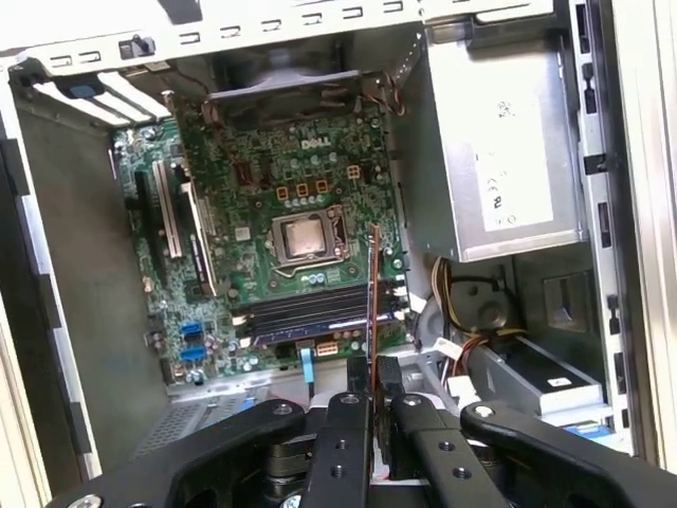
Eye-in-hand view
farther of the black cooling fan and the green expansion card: The green expansion card.
